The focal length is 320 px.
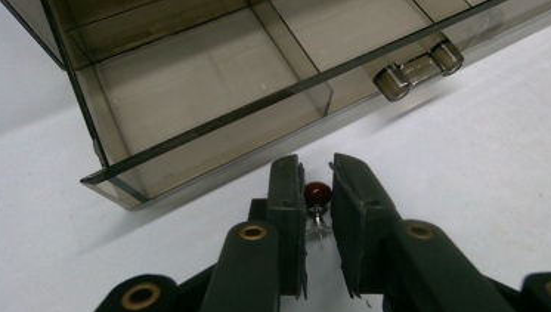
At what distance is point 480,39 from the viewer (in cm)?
13.8

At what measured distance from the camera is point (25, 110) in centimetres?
13.0

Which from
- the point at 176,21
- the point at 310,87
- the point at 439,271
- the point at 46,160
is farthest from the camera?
the point at 176,21

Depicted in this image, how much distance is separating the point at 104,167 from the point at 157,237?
3.4 cm

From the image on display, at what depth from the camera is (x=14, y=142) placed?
0.12 meters

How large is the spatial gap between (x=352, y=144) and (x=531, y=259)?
72 mm

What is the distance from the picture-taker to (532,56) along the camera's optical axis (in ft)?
0.47

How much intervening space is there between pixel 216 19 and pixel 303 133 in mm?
69

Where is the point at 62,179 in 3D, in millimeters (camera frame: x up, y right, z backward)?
(-9, -77, -117)

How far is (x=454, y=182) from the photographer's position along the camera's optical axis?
0.383 ft

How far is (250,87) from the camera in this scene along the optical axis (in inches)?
5.19

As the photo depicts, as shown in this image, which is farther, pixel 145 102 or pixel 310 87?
pixel 145 102

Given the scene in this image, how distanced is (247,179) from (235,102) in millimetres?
32

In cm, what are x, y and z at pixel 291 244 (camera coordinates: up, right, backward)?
(-2.1, 0.4, -7.4)

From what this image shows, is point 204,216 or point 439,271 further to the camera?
point 204,216

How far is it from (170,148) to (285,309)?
60 millimetres

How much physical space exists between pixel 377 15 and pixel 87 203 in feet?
0.47

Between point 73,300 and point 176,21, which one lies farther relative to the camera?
point 176,21

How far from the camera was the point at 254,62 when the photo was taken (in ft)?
0.45

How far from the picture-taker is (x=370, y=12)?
15.0 cm

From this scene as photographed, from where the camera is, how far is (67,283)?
0.336 feet

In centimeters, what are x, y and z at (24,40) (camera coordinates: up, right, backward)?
(5.1, -11.1, -14.5)

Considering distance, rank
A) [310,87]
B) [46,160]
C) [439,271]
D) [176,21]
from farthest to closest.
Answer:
[176,21], [46,160], [310,87], [439,271]
